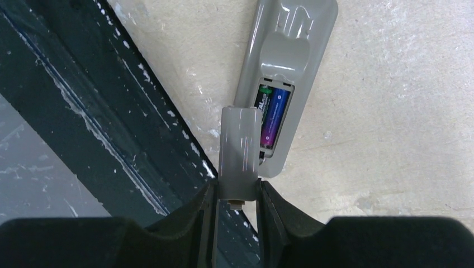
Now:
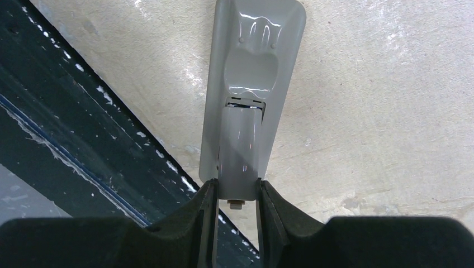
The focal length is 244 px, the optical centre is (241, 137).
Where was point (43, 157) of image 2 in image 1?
[77, 128]
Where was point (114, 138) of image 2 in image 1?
[145, 115]
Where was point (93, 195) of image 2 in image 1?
[115, 171]
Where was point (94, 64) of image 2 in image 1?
[139, 43]
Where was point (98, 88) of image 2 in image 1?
[139, 65]
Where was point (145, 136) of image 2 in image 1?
[174, 116]
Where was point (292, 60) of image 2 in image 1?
[322, 49]
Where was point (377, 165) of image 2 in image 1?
[392, 164]
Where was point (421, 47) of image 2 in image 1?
[439, 50]
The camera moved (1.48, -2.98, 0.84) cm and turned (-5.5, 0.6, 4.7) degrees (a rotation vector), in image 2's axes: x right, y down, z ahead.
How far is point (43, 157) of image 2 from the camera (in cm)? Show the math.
In image 1: (77, 128)
Lens distortion: small
Corrected for the turn = (77, 128) rotated by (5.5, -0.6, -4.7) degrees = (71, 118)
Shift in y = 118 − 157 = -39 px
Pixels from centre = 118 − 137 = -19 px
Depth = (focal length × move down − pixels from centre × move ahead) / shift = (244 × (-2.98) − (-19) × 0.84) / (-39) = (-727.12 − (-15.96)) / (-39) = -711.16 / (-39) = 18.2 cm
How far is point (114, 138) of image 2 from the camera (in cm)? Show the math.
In image 1: (145, 115)
Lens distortion: small
Corrected for the turn = (145, 115) rotated by (5.5, -0.6, -4.7) degrees = (138, 99)
Shift in y = 99 − 138 = -39 px
Pixels from centre = 99 − 137 = -38 px
Depth = (focal length × move down − pixels from centre × move ahead) / shift = (244 × (-2.98) − (-38) × 0.84) / (-39) = (-727.12 − (-31.92)) / (-39) = -695.2 / (-39) = 17.8 cm
